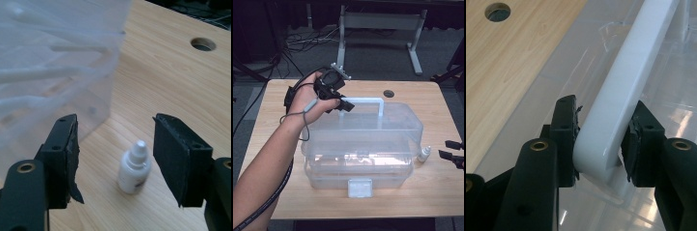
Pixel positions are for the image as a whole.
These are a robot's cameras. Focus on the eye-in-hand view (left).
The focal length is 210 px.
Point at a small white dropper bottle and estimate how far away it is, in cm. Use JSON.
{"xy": [134, 167], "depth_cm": 19.0}
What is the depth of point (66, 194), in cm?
7.6
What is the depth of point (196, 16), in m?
1.804
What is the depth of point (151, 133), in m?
0.283
